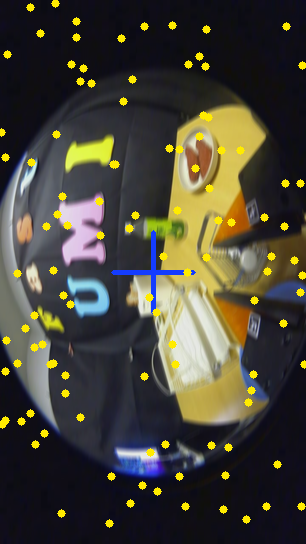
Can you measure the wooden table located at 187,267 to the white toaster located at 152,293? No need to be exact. 7 inches
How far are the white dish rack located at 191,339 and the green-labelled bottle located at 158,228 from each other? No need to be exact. 14 inches
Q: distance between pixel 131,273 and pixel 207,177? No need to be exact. 24 inches
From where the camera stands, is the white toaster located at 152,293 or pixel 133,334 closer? The white toaster located at 152,293
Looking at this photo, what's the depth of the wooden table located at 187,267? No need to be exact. 17 inches
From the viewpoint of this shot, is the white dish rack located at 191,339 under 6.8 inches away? No
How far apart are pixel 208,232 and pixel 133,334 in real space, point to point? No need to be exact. 38 inches
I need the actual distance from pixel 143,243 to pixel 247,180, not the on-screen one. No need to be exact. 25 inches
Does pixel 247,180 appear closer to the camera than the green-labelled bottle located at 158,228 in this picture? Yes
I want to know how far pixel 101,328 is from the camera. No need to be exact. 34 inches
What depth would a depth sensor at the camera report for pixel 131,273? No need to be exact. 29 inches
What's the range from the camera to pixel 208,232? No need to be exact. 12 inches
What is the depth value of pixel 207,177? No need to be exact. 9 inches
